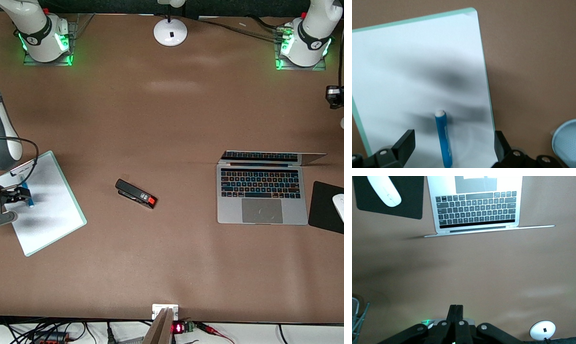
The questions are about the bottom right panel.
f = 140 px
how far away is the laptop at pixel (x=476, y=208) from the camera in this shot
46.2 cm
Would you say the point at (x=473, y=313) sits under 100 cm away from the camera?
Yes
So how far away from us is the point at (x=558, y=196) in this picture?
47.3 cm
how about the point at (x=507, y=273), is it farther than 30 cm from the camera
Yes
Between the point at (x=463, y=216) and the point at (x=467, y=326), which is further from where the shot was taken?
The point at (x=463, y=216)
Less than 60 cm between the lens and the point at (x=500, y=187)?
Yes
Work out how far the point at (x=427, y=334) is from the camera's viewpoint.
10.9 cm
